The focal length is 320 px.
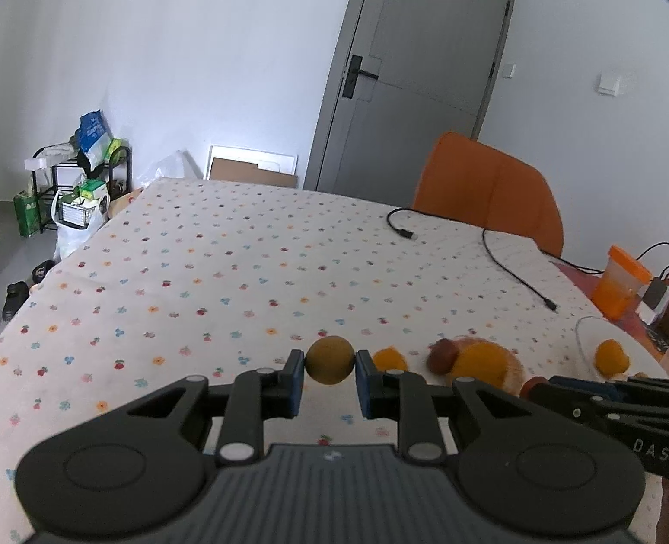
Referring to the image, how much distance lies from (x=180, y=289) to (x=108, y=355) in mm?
86

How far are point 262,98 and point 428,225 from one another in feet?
4.426

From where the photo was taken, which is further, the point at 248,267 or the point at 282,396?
the point at 248,267

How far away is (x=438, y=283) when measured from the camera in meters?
0.343

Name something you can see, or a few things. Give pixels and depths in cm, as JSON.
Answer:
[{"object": "small orange citrus", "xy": [389, 359], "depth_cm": 20.0}, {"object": "brownish-yellow round fruit", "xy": [329, 360], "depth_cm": 14.7}, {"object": "floral tablecloth", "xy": [249, 269], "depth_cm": 28.3}]

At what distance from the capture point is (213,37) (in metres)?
1.222

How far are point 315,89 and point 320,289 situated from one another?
1511mm

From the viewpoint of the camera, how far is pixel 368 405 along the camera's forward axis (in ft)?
0.324

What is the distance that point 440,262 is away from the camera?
15.43 inches

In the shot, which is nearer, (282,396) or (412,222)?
(282,396)

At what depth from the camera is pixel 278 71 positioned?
1382 mm

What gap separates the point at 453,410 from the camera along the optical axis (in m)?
0.089

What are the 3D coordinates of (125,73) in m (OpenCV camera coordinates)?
(-1.127, -1.084, 1.215)

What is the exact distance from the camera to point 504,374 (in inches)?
7.58

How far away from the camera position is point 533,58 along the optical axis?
112.0 centimetres

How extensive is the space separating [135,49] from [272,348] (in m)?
1.862

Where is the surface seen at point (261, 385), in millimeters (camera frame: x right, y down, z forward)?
(-23, 35, 94)

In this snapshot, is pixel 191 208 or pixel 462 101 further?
pixel 462 101
